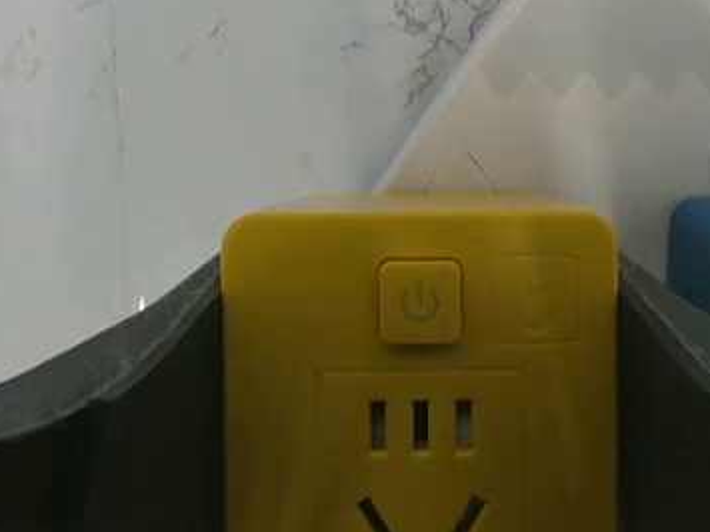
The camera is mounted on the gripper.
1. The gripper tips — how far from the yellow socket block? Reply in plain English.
I estimate 3.7 centimetres.
